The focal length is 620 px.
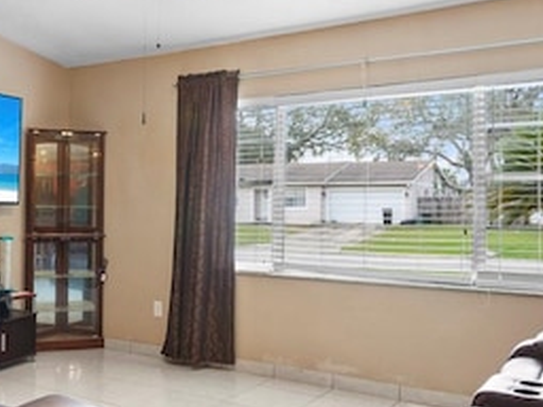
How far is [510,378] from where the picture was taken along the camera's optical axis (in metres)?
2.60

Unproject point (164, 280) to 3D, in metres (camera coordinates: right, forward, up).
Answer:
(-0.89, 4.96, -0.64)

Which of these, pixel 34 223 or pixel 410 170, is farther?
pixel 34 223

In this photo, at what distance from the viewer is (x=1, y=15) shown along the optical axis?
450 cm

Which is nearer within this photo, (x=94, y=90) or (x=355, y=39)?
(x=355, y=39)

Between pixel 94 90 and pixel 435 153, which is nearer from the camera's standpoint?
pixel 435 153

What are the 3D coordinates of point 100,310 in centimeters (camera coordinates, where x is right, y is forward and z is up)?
(-151, 525, -94)

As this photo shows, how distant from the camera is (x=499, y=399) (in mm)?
2344

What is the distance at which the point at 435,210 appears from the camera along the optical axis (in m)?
4.08

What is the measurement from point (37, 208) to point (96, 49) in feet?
4.73

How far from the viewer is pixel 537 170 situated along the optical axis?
383 cm

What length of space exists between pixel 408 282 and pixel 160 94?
2.46 meters

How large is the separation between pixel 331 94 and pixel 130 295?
2.37 m

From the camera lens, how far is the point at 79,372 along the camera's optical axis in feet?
14.6

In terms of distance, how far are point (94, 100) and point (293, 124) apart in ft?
6.32

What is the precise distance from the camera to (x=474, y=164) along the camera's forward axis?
3.99 meters

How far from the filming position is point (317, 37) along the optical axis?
14.5ft

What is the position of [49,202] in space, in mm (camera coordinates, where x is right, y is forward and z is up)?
(-1927, 5148, 7)

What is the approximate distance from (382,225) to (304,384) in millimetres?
1230

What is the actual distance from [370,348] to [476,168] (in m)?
1.34

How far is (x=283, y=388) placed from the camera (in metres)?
4.20
